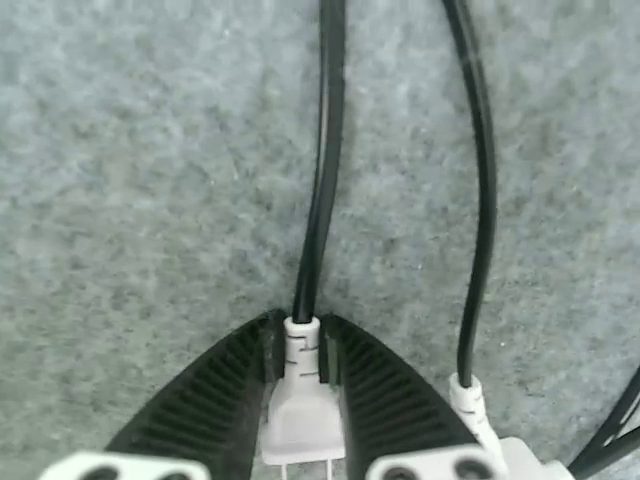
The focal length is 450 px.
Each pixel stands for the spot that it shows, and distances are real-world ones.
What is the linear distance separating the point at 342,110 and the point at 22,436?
117 millimetres

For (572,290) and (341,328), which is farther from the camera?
(572,290)

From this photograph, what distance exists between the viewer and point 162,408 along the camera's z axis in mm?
88

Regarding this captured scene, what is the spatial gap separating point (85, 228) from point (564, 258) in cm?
12.9

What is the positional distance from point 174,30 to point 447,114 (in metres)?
0.063

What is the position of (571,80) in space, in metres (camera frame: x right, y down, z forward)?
(0.063, -0.038, 0.112)

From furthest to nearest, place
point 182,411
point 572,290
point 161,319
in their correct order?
point 572,290, point 161,319, point 182,411

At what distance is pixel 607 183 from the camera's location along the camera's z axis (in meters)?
0.127

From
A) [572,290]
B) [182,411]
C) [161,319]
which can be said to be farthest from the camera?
[572,290]

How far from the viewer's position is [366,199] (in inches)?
4.48

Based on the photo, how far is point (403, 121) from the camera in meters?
0.108

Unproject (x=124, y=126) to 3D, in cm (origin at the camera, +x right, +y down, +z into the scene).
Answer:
(-4.0, -2.3, 9.5)

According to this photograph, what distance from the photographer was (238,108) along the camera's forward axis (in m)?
0.099

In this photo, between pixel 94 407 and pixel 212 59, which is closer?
pixel 212 59

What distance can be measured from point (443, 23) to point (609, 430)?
16.2 centimetres

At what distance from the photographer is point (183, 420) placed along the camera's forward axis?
0.281 feet

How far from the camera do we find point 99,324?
0.112m

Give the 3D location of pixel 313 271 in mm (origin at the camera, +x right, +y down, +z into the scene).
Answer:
(0, 9, 115)

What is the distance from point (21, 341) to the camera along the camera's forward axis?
10.9 cm

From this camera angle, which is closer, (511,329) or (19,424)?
(19,424)

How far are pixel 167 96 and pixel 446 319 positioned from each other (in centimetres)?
9.7

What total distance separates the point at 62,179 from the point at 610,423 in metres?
0.197

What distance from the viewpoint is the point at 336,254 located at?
118 millimetres
